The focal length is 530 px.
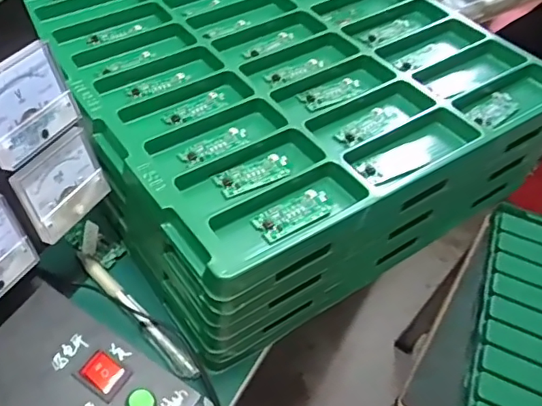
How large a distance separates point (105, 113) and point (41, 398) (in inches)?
8.24

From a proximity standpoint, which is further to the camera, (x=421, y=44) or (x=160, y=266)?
(x=421, y=44)

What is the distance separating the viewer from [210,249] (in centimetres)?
32.3

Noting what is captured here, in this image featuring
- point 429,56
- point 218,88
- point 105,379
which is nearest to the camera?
point 105,379

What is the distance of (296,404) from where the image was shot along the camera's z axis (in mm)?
1135

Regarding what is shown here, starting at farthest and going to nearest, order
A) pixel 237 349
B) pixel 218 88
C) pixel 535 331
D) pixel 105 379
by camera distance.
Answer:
pixel 535 331, pixel 218 88, pixel 237 349, pixel 105 379

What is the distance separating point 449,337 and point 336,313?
42.6 centimetres

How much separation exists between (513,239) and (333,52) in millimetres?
515

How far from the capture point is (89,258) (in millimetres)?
422

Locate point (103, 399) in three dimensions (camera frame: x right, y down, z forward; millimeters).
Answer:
(-102, 120, 306)

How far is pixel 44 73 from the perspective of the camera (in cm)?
31.5

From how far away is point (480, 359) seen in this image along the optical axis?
0.748 m

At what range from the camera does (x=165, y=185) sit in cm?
35.2

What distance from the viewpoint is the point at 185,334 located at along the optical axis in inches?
15.20

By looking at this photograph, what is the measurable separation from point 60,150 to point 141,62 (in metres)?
0.144

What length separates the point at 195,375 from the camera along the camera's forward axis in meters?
0.375

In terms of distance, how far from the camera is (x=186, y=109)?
42.4 centimetres

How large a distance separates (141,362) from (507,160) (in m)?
0.337

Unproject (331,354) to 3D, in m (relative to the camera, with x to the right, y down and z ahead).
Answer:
(0.124, 0.336, 1.224)

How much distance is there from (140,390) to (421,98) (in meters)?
0.323

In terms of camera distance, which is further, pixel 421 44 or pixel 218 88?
pixel 421 44

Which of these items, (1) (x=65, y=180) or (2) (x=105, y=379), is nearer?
(2) (x=105, y=379)

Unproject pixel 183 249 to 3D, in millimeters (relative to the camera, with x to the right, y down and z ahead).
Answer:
(-58, 30, 337)
